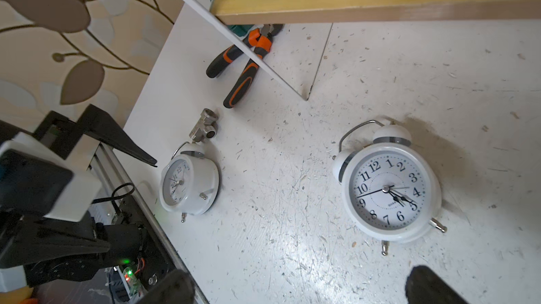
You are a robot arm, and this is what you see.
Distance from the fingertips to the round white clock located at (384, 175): 14.4cm.
